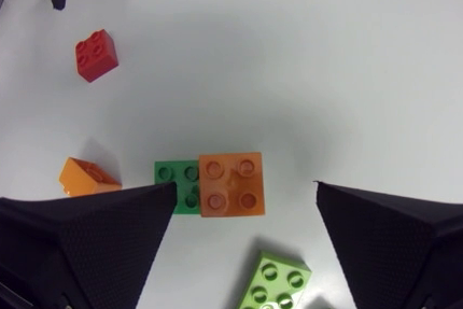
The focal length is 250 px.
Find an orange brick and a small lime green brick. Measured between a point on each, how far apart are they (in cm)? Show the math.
Orange brick: at (232, 187), depth: about 11.5 cm
Small lime green brick: at (270, 299), depth: about 11.5 cm
Difference across the image: about 7.4 cm
Depth difference = 11.5 - 11.5 = 0.0 cm
Total distance = sqrt(difference across the image^2 + depth difference^2) = sqrt(7.4^2 + 0.0^2) = 7.4 cm
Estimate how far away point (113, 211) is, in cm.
6.0
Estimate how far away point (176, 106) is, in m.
0.167
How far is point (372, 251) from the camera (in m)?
0.065
